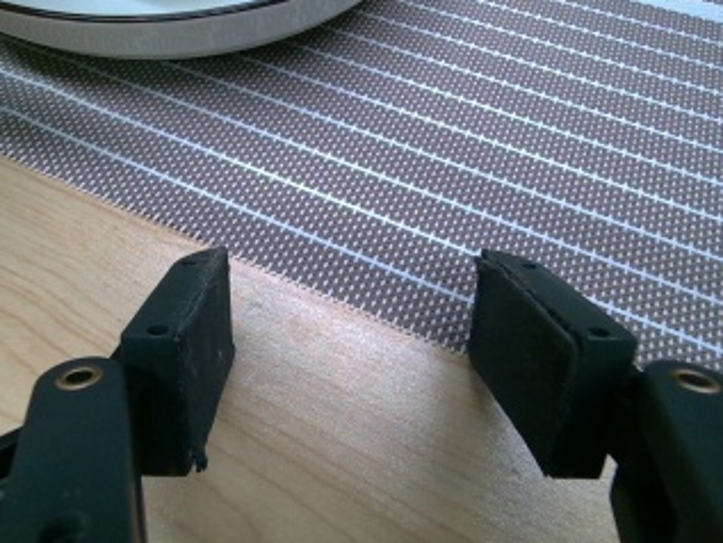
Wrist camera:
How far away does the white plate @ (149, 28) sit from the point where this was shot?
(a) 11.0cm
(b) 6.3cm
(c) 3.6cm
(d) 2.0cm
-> (a) 11.0cm
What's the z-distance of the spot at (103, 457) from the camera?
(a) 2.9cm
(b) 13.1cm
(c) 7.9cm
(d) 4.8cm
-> (d) 4.8cm
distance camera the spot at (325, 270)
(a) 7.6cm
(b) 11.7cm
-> (b) 11.7cm
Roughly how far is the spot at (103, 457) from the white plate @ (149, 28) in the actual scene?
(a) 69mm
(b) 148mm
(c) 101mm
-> (c) 101mm
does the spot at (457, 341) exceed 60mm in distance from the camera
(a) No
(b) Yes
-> (b) Yes
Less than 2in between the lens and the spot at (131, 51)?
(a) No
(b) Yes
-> (a) No
